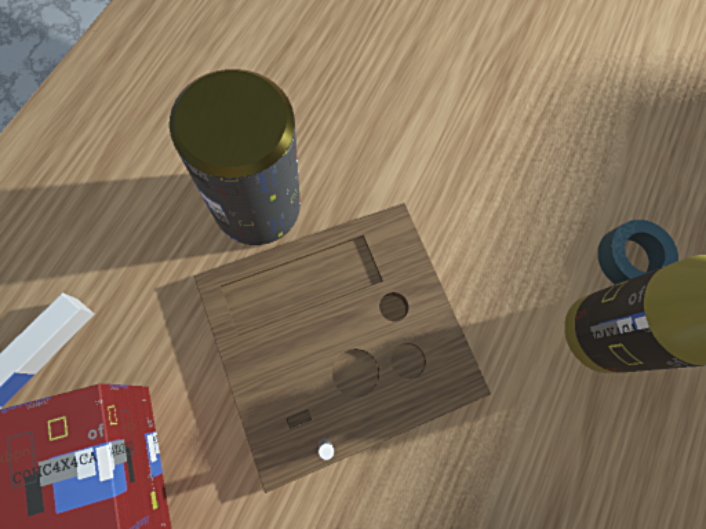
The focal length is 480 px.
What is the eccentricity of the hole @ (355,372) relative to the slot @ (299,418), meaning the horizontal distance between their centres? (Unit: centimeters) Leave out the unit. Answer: 4.8
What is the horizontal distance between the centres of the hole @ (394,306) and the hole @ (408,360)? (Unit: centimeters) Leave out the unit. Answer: 3.9
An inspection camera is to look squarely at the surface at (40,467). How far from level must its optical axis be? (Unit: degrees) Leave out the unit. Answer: 90
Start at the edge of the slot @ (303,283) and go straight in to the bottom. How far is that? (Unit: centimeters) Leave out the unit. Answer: 0.5
